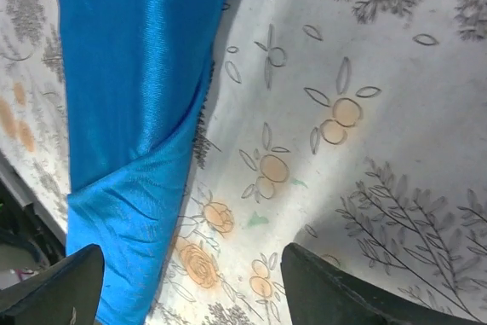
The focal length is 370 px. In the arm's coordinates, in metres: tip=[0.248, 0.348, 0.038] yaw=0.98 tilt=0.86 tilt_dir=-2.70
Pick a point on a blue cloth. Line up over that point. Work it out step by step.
Blue cloth: at (136, 38)
Where the gripper would land: (243, 221)
Gap right in the image ≈ -0.030 m
Gap up in the image ≈ 0.077 m
Image right, in the arm's axes = (cos(yaw), sin(yaw)) = (cos(0.98), sin(0.98)) = (0.557, 0.830)
Image up, in the arm's axes = (-sin(yaw), cos(yaw)) = (-0.830, 0.557)
Move = gap right × image right + gap up × image up = -0.030 × (0.557, 0.830) + 0.077 × (-0.830, 0.557) = (-0.081, 0.018) m
Goal = tip + move = (0.248, 0.348) + (-0.081, 0.018) = (0.167, 0.366) m
Distance to move = √((-0.081)² + 0.018²) = 0.083 m
Lined up already (within 0.02 m)? 0.083 ≥ 0.02, so no
